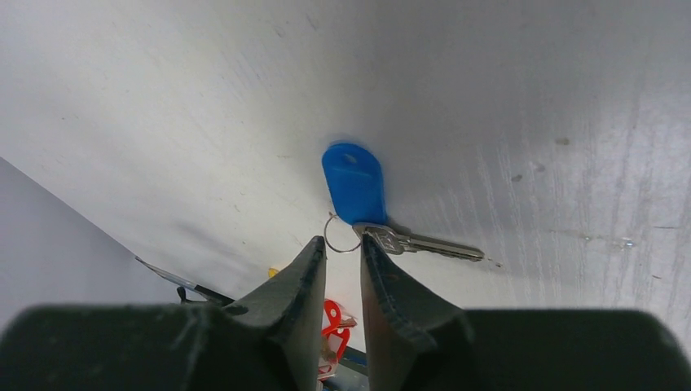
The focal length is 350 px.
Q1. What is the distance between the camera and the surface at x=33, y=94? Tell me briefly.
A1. The camera sees the surface at x=33, y=94 at a depth of 22.8 cm.

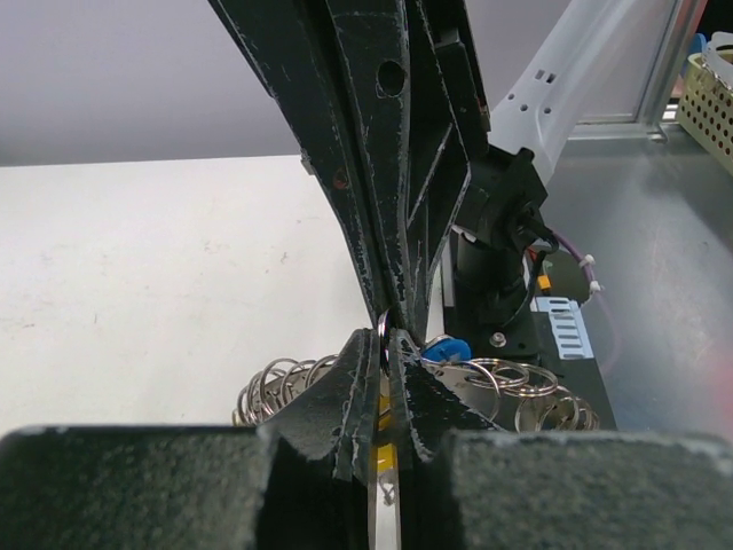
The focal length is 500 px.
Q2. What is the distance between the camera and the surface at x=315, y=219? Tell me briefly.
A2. The camera sees the surface at x=315, y=219 at a depth of 57.6 cm.

